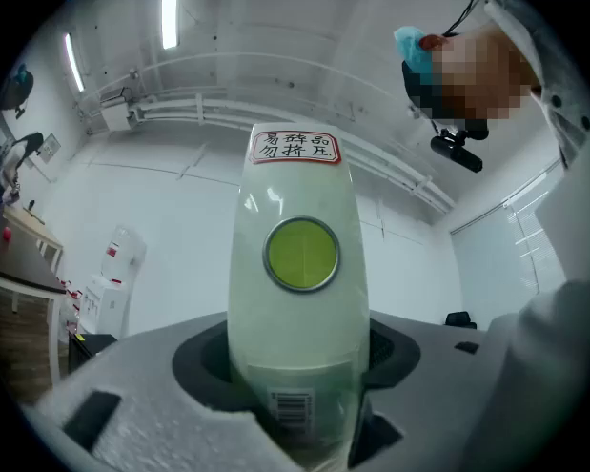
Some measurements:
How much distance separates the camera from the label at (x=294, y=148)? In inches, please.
4.0 in
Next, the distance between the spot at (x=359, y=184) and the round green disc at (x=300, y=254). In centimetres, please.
214.2 cm
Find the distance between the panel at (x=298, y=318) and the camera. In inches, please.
2.6 in
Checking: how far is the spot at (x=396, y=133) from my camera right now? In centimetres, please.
168.4 cm
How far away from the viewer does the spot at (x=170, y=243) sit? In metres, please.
1.042 m
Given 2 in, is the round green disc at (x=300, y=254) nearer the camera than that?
no
